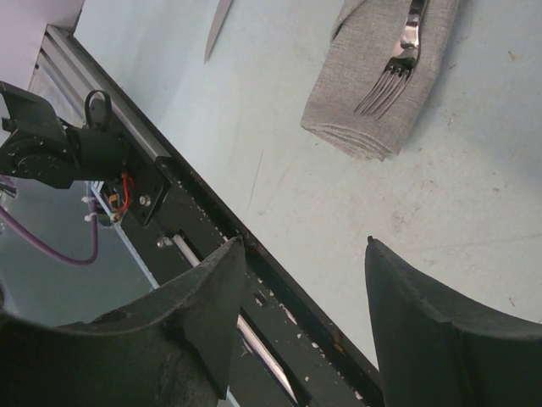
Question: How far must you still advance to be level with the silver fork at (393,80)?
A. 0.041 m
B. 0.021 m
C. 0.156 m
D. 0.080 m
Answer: C

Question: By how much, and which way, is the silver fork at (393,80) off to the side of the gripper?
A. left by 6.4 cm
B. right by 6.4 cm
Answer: B

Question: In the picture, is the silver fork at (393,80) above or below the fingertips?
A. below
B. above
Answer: B

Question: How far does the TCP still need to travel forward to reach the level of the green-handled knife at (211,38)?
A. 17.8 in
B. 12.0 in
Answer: B

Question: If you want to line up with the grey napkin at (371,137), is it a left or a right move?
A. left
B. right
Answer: B

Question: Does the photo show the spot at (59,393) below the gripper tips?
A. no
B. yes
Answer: B

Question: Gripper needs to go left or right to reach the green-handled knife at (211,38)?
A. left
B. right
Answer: A

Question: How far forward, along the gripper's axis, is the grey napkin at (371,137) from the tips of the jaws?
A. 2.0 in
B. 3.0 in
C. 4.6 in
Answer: C

